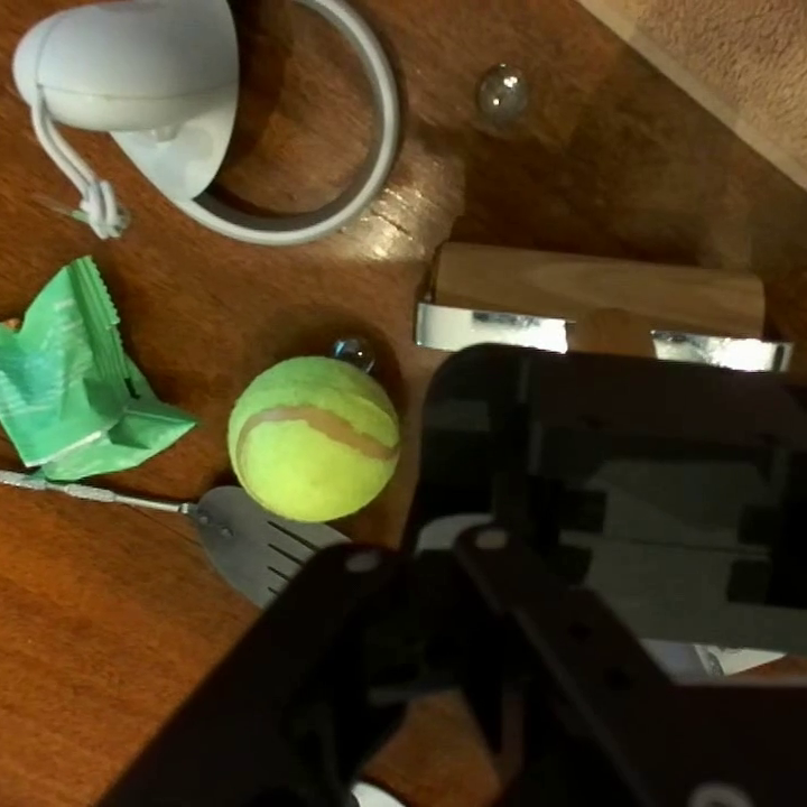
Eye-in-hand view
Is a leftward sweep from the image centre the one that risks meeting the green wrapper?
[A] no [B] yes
[B] yes
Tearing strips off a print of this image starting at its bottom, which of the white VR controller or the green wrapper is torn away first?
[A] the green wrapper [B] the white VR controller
[A] the green wrapper
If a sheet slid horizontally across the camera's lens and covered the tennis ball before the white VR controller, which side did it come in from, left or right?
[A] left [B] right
[B] right
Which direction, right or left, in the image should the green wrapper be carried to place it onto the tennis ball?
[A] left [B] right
[B] right
